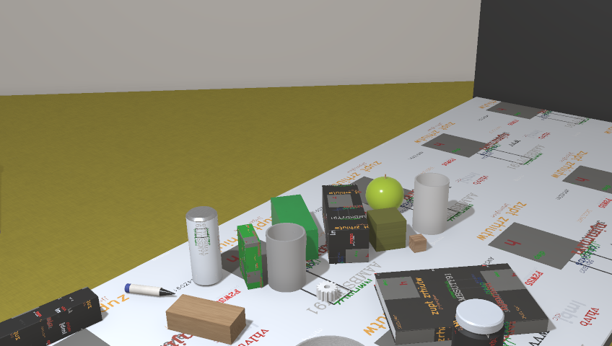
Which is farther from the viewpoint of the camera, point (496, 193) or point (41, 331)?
point (496, 193)

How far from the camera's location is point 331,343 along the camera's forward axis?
3.005ft

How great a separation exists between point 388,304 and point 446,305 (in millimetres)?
91

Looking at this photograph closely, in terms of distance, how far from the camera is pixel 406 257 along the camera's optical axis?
3.939 ft

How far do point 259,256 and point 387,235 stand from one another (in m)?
0.26

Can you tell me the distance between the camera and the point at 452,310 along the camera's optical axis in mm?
1007

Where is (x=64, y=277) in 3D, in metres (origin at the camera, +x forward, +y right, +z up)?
(2.279, -0.852, -0.368)

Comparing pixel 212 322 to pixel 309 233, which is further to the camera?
pixel 309 233

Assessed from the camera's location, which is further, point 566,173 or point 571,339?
point 566,173

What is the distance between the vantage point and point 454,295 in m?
1.04

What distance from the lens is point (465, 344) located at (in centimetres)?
84.2

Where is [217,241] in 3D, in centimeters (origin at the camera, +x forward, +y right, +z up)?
(110.6, -15.2, -11.7)

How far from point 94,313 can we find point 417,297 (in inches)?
20.34

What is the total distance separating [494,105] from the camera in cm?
202.6

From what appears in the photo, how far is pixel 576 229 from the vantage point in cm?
128.5

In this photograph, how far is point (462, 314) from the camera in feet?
2.77

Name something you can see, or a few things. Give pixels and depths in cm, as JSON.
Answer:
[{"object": "gear", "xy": [327, 291], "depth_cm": 107.1}, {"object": "can", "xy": [204, 245], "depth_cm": 109.1}, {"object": "box", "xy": [345, 224], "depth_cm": 117.7}, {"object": "book", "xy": [439, 293], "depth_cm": 104.9}]

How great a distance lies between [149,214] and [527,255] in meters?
1.85
